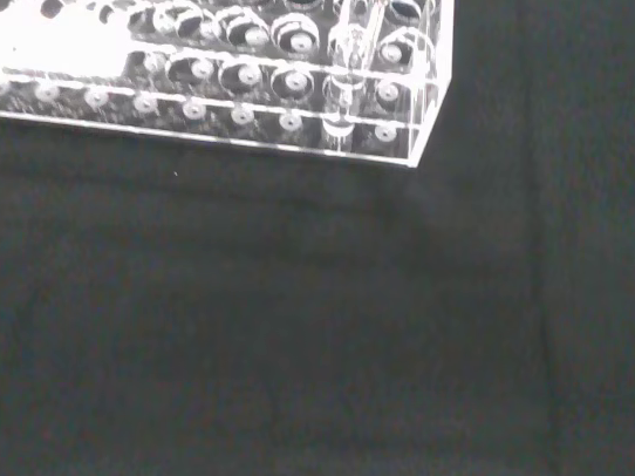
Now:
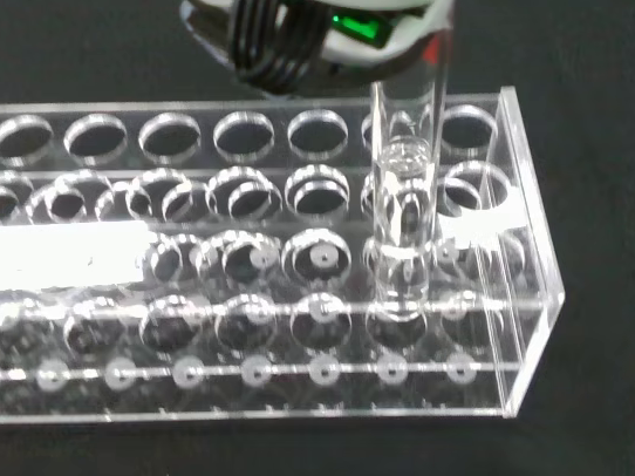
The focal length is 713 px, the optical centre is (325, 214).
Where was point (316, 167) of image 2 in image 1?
out of view
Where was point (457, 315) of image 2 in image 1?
[390, 98]
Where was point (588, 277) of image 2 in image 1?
[490, 84]
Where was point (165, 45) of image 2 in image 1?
out of view
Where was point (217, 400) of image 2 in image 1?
[212, 128]
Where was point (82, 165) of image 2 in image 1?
out of view
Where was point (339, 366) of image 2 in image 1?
[301, 112]
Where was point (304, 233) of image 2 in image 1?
[287, 15]
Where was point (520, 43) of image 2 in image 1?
out of view
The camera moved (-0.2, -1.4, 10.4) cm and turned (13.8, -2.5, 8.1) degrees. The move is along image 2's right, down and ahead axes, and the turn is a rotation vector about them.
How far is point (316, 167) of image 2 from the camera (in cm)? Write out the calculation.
Same point in image 1: out of view, so can't triangulate
Depth ≈ 23.4 cm
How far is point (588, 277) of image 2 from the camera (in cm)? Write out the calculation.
Same point in image 1: (490, 84)
Lens distortion: small
With the camera's turn undone = (490, 84) rotated by (-13.8, 2.5, -8.1) degrees = (512, 232)
Parallax in x = 512 - 588 = -76 px
Pixels from centre = 512 - 325 = 187 px
Depth = (focal length * move right - pixels from centre * move ahead) / parallax = (713 * (-0.2) - 187 * 10.4) / (-76) = (-142.6 - 1944.8) / (-76) = -2087.4 / (-76) = 27.5 cm
